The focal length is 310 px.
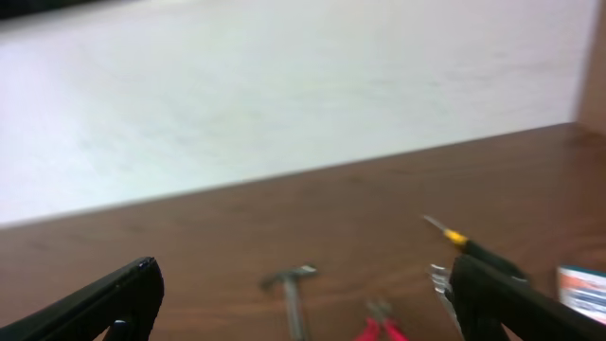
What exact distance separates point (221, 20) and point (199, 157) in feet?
0.860

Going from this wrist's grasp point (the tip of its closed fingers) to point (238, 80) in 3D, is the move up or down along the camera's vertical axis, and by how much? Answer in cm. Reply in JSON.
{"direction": "up", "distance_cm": 19.7}

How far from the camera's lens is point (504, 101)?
589mm

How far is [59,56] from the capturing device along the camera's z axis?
540 millimetres

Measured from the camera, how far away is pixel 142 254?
48.3cm

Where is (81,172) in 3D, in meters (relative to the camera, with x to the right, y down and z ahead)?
(-0.454, 0.008, 0.634)

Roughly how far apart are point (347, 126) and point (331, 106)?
0.165 feet

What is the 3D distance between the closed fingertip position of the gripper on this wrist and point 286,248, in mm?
343

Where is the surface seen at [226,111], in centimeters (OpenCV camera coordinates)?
(-14.0, -11.0, 58.6)

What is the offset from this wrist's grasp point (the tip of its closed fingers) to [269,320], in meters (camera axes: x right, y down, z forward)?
(-0.033, 0.127, 0.233)

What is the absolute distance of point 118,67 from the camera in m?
0.549

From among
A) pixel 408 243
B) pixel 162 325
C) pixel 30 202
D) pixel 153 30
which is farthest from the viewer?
pixel 30 202

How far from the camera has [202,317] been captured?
0.348 metres

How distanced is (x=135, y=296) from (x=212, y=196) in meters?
0.552

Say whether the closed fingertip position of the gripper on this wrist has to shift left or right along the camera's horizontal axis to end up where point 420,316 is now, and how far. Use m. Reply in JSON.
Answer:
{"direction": "right", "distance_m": 0.118}

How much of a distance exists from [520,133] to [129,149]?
785mm

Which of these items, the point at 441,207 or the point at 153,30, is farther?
the point at 153,30

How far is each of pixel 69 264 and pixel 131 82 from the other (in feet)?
1.074

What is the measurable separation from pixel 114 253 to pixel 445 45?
669mm

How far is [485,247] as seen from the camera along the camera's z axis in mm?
362

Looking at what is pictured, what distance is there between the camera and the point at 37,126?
0.591 m

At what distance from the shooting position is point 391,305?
316 millimetres

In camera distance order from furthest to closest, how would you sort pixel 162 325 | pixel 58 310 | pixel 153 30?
pixel 153 30 → pixel 162 325 → pixel 58 310

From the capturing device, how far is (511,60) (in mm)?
556

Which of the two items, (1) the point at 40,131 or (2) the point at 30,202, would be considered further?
(2) the point at 30,202

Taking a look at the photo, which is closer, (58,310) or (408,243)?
(58,310)

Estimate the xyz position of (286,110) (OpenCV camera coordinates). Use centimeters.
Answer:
(-2.6, -11.2, 58.7)
